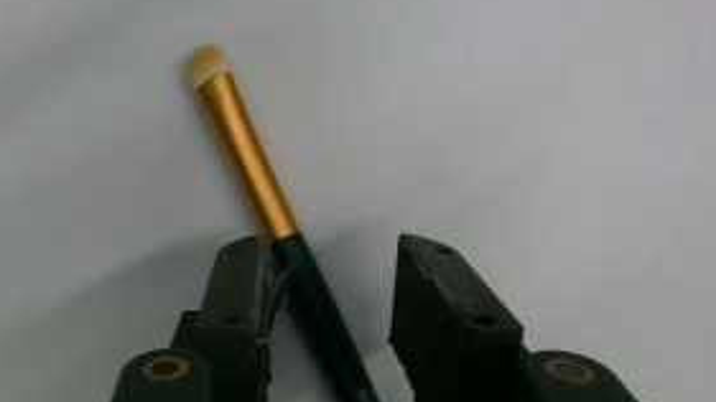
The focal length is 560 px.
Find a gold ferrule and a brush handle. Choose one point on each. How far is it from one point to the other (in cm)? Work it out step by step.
Gold ferrule: at (220, 97), depth ≈ 11.4 cm
Brush handle: at (324, 329), depth ≈ 11.4 cm
Difference across the image ≈ 5.2 cm
Depth difference = 11.4 - 11.4 = 0.0 cm
Distance = √(difference across the image² + depth difference²) = √(5.2² + 0.0²) = 5.2 cm
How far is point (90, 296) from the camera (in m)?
0.115
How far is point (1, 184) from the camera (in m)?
0.115
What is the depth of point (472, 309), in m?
0.073
